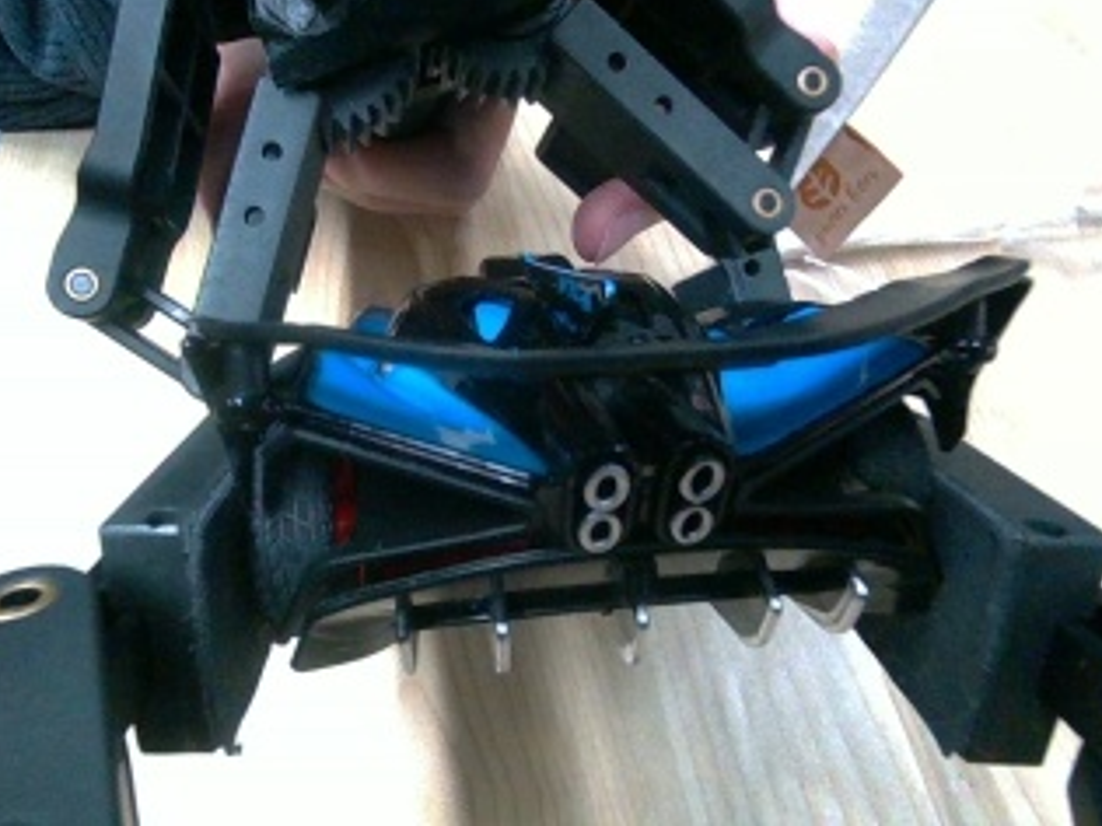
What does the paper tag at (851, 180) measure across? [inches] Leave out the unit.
0.7
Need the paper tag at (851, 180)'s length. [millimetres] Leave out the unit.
28
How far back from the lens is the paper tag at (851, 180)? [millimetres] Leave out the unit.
175
